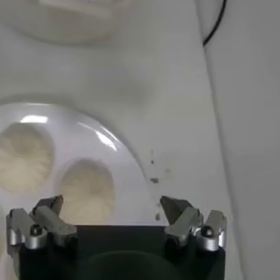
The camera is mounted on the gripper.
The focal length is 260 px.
camera-to-steamed baozi at pixel [20, 157] distance (cm): 32.0
the spot at pixel [37, 177] camera range (cm): 32.7
farther target (the spot at pixel [106, 125], the spot at pixel [208, 9]): spot at pixel [208, 9]
distance from camera to the spot at pixel [0, 67] (cm): 33.9
range to the spot at pixel [14, 198] (cm): 30.7
